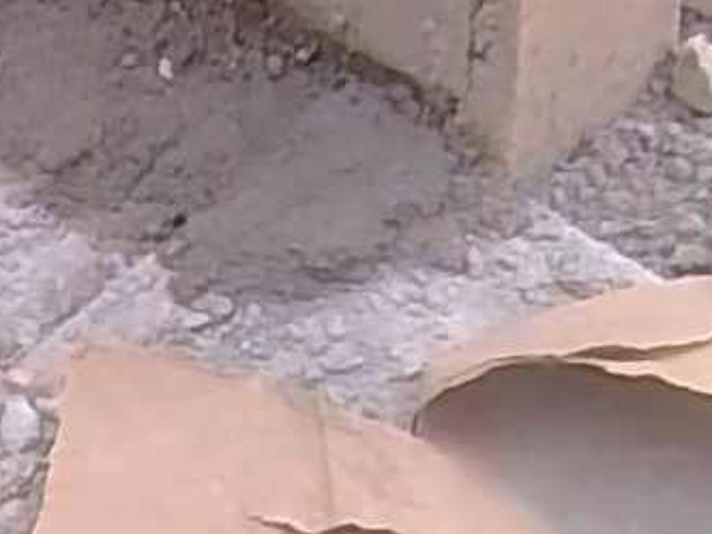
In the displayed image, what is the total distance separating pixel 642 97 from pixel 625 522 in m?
0.235

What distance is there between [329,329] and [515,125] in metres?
0.119

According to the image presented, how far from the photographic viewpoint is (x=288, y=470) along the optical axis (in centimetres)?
50.0

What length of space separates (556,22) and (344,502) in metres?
0.214

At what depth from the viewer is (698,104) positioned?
65.1 centimetres

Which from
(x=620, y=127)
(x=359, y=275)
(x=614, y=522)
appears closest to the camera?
(x=614, y=522)

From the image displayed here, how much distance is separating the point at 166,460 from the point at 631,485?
6.69 inches

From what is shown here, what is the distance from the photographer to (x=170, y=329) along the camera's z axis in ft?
1.848

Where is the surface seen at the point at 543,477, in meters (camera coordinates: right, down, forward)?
(0.068, 0.076, 0.508)

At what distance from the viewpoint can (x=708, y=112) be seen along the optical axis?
0.650 m

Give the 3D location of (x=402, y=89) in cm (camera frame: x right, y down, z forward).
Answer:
(2.1, -8.0, 62.6)

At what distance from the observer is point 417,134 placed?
61.1 centimetres

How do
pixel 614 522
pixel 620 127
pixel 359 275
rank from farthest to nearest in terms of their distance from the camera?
pixel 620 127, pixel 359 275, pixel 614 522

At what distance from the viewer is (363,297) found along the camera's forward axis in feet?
1.868

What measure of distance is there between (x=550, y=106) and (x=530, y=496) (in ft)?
0.597

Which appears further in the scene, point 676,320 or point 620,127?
point 620,127

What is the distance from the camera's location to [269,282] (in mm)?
572

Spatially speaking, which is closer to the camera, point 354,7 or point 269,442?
point 269,442

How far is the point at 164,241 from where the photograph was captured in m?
0.597

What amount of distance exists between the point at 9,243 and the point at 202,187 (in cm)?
8.9

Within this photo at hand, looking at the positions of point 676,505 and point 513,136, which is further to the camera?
point 513,136

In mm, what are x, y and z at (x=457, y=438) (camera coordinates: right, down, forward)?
(37, 62, 507)

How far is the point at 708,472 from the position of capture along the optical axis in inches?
19.99
